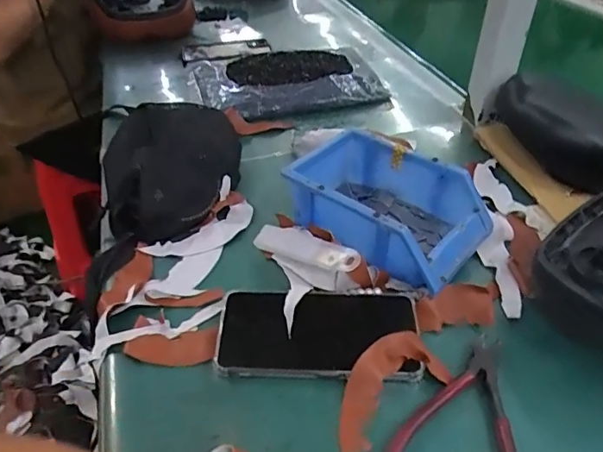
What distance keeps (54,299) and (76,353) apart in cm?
32.7

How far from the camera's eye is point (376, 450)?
348 millimetres

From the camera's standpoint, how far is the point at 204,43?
0.985m

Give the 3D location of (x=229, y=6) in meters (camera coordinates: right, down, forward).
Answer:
(-0.183, -0.561, 1.253)

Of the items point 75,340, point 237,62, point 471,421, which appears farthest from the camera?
point 75,340

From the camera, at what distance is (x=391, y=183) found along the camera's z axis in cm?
52.4

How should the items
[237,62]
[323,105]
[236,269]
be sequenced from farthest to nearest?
[237,62] → [323,105] → [236,269]

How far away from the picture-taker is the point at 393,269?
17.68 inches

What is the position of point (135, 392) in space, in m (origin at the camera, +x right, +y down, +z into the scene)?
(-0.135, 0.135, 0.396)

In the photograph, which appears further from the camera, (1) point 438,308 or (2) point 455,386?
(1) point 438,308

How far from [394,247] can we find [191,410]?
0.715 feet

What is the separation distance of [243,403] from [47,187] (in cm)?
108.7

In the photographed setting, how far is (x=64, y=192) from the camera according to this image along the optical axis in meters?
1.259

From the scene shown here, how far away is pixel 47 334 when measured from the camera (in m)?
1.229

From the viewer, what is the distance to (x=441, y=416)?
0.370m

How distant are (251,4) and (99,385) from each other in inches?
45.47

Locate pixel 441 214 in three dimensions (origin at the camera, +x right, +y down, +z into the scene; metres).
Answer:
(0.142, -0.012, 0.502)

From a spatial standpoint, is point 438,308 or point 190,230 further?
point 190,230

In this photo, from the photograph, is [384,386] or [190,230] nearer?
[384,386]

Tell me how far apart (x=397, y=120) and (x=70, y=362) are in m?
0.831

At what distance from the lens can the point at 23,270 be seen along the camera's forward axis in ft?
4.777

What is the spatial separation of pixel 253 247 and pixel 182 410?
6.90 inches

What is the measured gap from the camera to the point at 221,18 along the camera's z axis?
1234mm
